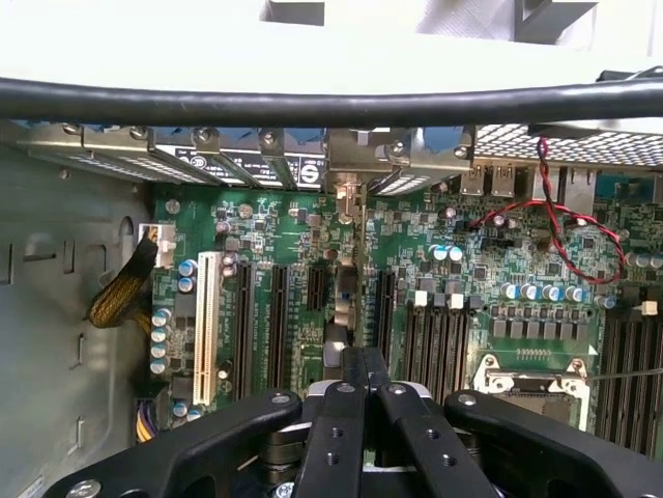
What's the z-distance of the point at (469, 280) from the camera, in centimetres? Its depth is about 24.5 centimetres.
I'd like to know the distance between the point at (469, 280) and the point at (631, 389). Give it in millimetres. Somewhere around 125 millimetres.
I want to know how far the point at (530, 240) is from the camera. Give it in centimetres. The point at (530, 240) sits about 24.5 centimetres away.
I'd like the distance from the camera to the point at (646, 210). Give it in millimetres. Around 249 millimetres.
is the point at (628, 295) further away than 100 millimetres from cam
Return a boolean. true
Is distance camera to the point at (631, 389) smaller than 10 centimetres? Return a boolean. false
